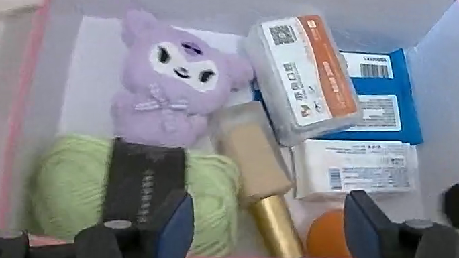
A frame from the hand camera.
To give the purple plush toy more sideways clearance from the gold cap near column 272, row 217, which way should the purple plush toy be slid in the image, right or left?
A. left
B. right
A. left
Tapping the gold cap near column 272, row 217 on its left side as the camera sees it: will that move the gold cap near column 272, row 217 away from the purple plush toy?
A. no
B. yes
B. yes
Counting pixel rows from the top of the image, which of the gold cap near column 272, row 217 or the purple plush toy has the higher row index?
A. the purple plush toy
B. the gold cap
B. the gold cap
